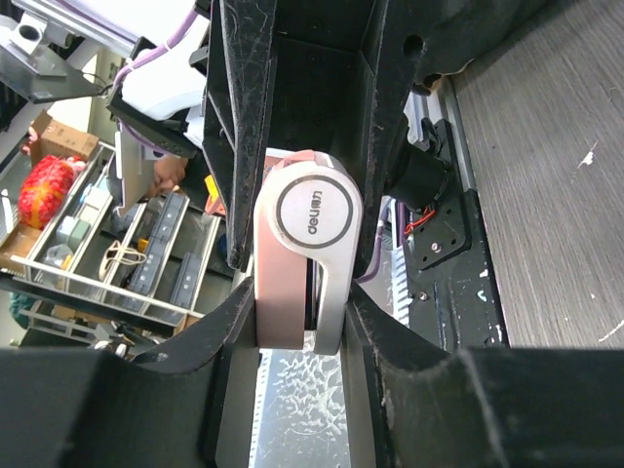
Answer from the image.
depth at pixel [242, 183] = 4.6 inches
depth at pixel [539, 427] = 1.2 inches
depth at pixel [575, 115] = 12.7 inches
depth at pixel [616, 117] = 11.5 inches
